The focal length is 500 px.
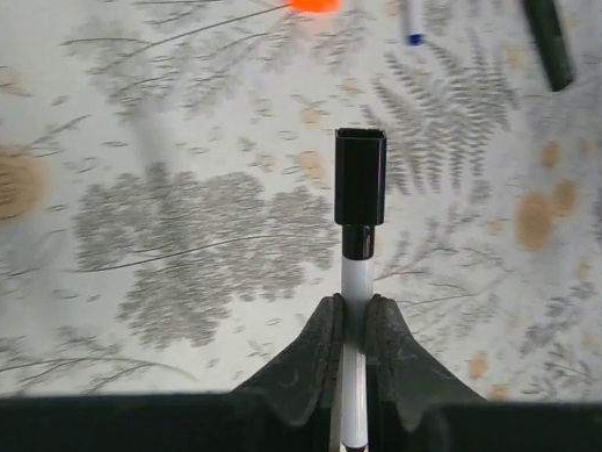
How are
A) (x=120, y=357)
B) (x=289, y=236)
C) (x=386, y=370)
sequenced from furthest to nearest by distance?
(x=289, y=236) → (x=120, y=357) → (x=386, y=370)

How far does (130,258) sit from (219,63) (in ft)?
0.340

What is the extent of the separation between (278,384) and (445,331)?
0.271 m

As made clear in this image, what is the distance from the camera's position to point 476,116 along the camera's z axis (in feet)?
1.095

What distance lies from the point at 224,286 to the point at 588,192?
1.039ft

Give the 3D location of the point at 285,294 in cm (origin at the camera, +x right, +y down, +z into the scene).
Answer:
(-0.7, 3.8, 27.6)

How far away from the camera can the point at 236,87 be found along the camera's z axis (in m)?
0.261

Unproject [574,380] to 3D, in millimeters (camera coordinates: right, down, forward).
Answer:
(235, 133, 395)

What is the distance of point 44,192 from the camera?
0.743 ft

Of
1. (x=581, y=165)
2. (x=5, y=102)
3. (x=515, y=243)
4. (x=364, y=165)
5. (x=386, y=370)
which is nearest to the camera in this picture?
(x=386, y=370)

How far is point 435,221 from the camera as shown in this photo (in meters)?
0.321

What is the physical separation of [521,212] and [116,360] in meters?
0.285

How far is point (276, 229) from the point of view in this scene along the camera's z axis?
27.2 centimetres

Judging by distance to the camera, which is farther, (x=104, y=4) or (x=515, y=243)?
(x=515, y=243)

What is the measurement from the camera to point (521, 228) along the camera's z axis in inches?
14.10

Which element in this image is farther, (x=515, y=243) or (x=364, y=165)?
(x=515, y=243)

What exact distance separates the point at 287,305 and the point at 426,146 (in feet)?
0.441

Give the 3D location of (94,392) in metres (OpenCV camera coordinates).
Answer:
(-0.093, 0.076, 0.238)

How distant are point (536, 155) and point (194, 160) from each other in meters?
0.257

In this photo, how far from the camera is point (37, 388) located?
0.744 feet

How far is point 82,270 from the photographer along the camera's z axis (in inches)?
9.18

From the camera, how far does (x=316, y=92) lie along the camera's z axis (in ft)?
0.919
